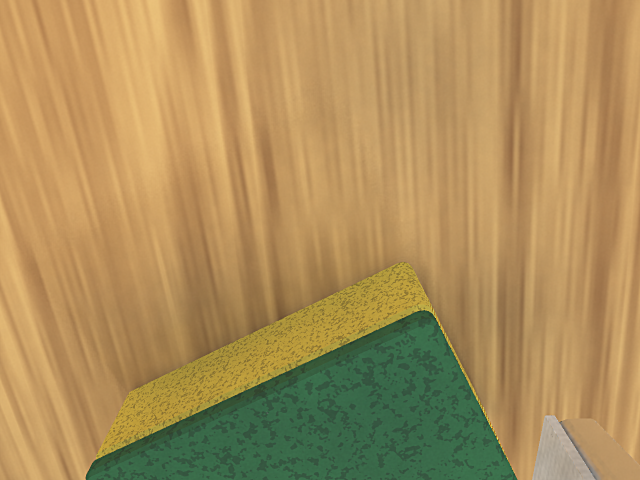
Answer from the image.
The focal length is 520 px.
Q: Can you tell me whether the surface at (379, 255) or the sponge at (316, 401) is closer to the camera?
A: The sponge at (316, 401).
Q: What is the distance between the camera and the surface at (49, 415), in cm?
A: 17.2 centimetres.
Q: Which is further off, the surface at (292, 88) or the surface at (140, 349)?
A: The surface at (140, 349).
